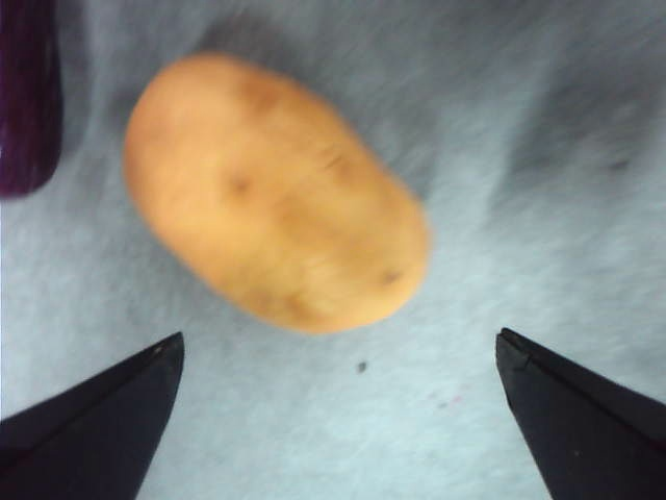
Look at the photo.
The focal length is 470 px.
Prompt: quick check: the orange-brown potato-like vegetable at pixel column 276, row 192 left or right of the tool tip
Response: left

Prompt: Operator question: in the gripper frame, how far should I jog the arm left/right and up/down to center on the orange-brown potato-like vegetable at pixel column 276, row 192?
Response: 0.7 inches left, then 1.7 inches up

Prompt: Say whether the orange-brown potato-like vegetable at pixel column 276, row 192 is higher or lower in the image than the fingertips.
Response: higher

